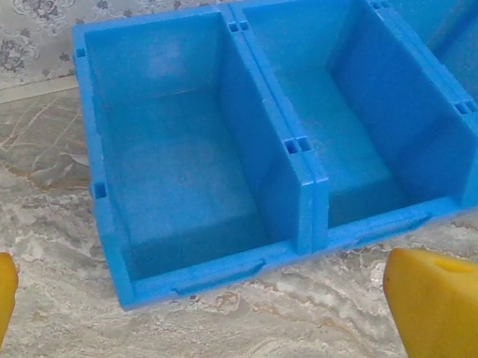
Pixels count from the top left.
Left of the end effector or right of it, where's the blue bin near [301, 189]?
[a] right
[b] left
[a]
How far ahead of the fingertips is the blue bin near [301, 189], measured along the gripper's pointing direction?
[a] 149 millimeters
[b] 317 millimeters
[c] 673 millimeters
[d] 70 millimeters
[a]
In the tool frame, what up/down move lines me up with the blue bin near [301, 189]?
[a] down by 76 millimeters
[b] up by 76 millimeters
[a]
